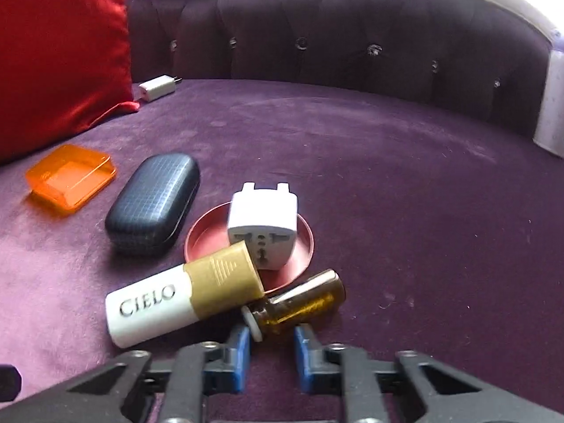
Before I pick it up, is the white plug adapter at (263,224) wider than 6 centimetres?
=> No.
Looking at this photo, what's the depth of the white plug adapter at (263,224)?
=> About 16.5 centimetres.
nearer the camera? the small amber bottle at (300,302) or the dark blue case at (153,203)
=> The small amber bottle.
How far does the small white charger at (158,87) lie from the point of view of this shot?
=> About 36.2 centimetres.
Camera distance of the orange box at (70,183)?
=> About 24.1 centimetres.
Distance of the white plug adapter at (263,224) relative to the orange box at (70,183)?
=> About 19.3 centimetres.
